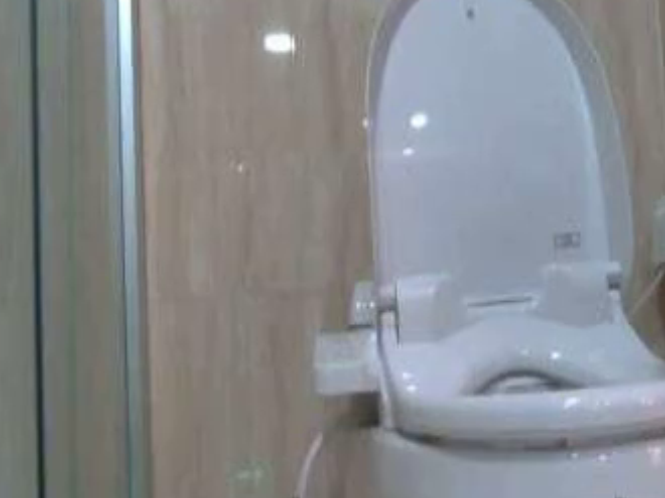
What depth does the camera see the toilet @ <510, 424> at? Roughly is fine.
Close to 59 cm.
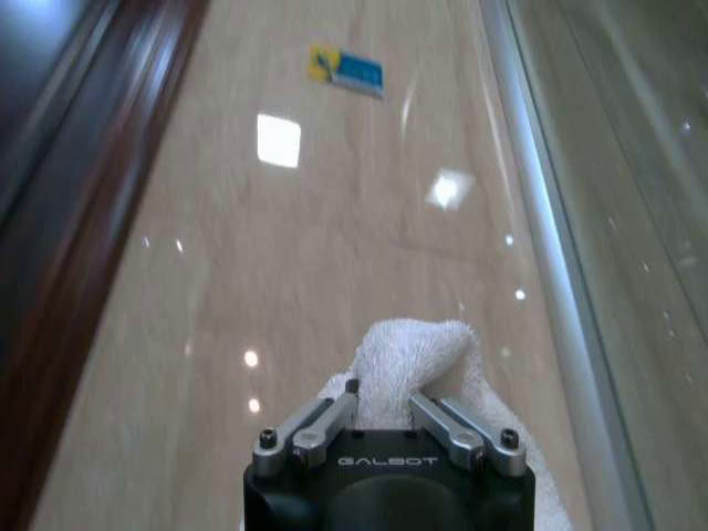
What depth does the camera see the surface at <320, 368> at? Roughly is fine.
Close to 41 cm.
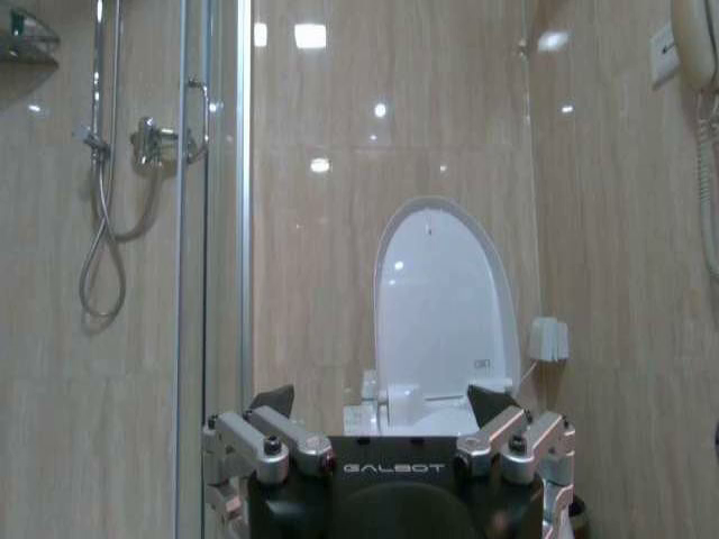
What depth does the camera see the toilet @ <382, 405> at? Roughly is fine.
Close to 97 cm.
